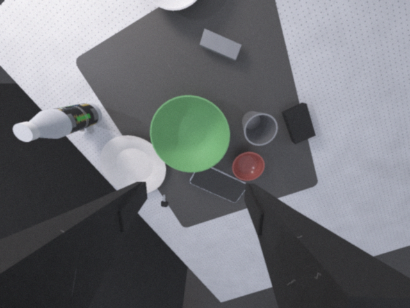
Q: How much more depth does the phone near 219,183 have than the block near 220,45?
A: 144 mm farther.
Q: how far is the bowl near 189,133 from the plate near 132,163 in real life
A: It comes to 185 mm.
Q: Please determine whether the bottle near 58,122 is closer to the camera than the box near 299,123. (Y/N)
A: Y
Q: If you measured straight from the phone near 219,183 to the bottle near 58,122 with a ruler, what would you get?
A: Approximately 383 mm.
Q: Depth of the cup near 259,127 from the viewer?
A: Approximately 417 mm.
